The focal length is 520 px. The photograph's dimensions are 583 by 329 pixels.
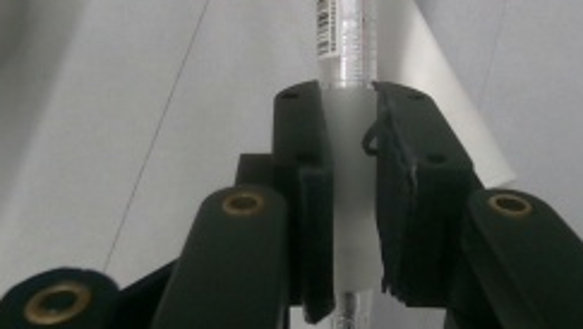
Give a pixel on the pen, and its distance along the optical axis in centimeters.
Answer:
[344,22], 9.4 centimeters

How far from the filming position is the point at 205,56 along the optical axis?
0.168 m

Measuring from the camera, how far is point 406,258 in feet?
0.273

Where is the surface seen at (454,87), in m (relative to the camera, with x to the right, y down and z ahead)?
(0.043, -0.020, 0.135)

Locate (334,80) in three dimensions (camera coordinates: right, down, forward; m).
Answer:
(0.008, -0.015, 0.095)

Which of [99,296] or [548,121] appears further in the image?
[548,121]

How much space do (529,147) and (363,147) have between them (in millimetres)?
77

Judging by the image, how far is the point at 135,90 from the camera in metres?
0.167

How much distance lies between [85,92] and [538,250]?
0.479ft

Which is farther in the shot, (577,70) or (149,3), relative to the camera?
(149,3)

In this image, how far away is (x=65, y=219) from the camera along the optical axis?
0.159m

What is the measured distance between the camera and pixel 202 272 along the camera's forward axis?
64 millimetres

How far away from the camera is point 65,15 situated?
0.580 feet

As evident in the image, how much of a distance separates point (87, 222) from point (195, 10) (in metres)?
0.075

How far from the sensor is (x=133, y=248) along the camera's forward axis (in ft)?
0.507

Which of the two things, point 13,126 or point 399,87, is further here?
point 13,126

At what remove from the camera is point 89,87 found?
0.169 m
